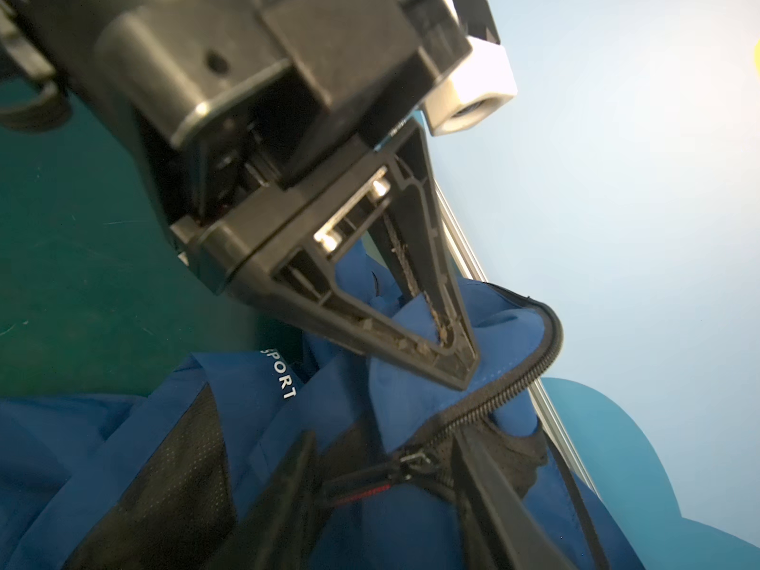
Give a pixel on the zipper teeth, and its distance along the optical axis in inches. It may not be in the frame, in which case answer "null". (x=502, y=394), 4 inches
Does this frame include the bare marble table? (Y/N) N.
Give a pixel on a zipper slider, and its distance along the optical axis in inches. It may not be in the frame, in which case answer "null". (x=413, y=461), 4 inches
